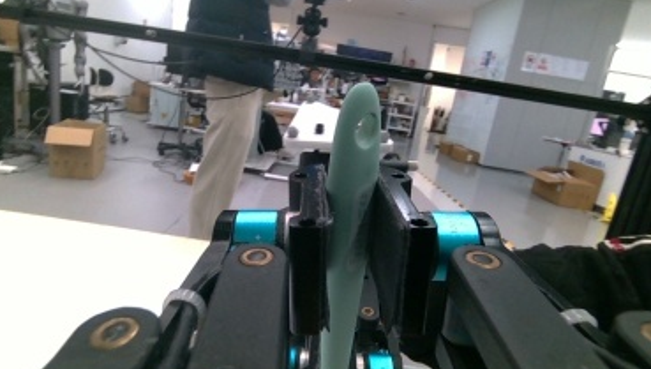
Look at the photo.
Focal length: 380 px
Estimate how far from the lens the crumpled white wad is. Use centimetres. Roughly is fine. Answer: no crumpled white wad in this image
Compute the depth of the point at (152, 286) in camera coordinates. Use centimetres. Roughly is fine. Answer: 47cm
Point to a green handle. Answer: (351, 198)
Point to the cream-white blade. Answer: cream-white blade not visible
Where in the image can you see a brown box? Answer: (74, 149)
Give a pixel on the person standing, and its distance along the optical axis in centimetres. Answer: (230, 101), 131cm
